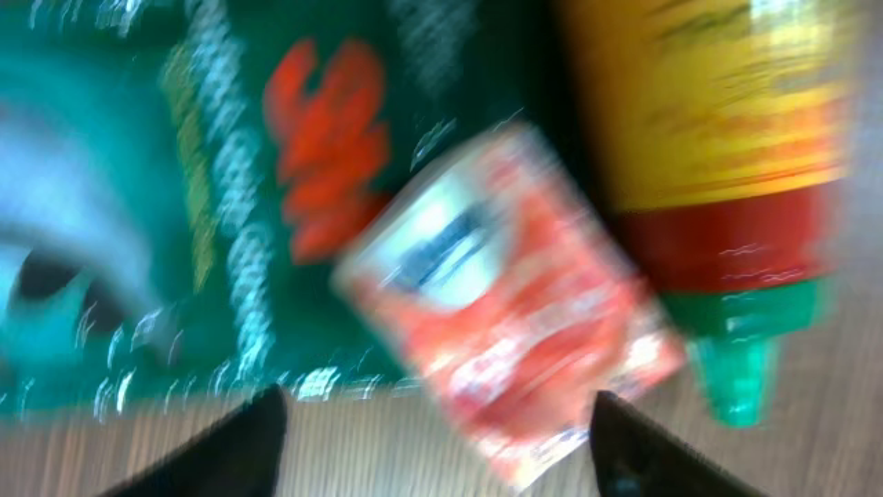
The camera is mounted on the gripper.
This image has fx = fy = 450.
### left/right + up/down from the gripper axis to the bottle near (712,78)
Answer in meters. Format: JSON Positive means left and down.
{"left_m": -0.058, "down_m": -0.065}

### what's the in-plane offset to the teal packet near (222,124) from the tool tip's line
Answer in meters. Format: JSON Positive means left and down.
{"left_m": 0.063, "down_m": -0.050}

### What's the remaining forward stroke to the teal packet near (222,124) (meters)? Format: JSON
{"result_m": 0.061}

